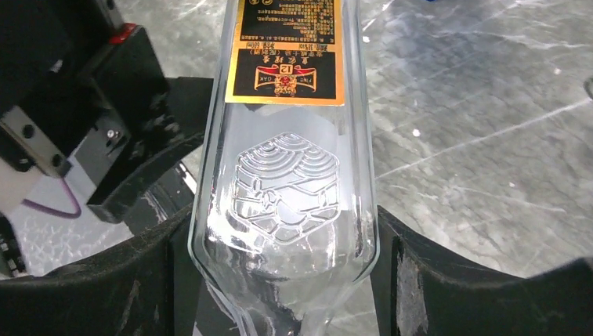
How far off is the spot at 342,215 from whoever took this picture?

Around 11.5 centimeters

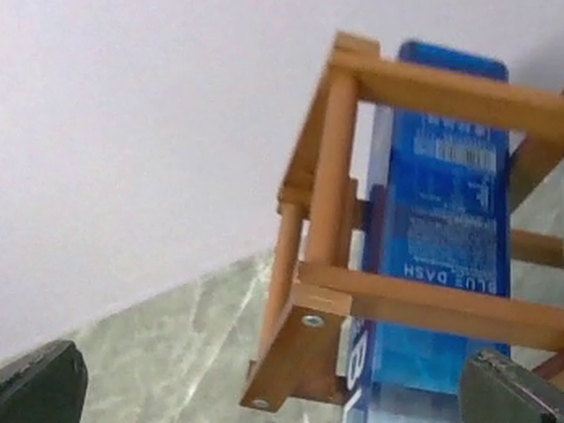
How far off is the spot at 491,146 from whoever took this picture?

Around 34.3 centimeters

